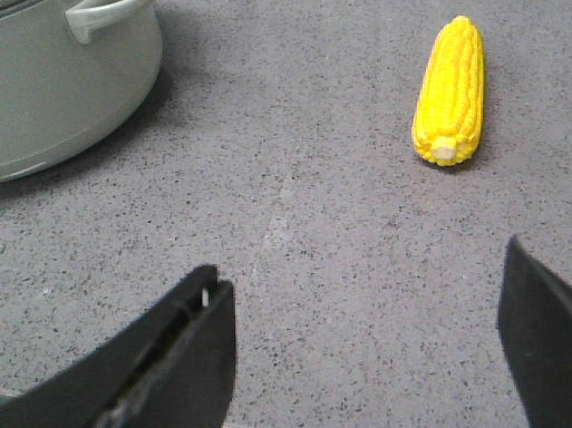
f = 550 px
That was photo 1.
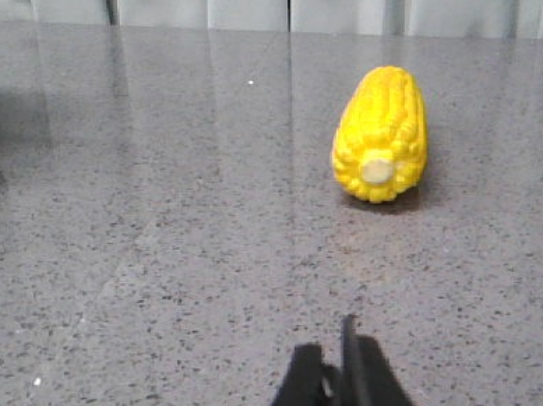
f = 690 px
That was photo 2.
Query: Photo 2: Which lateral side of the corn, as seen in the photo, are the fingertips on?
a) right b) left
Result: b)
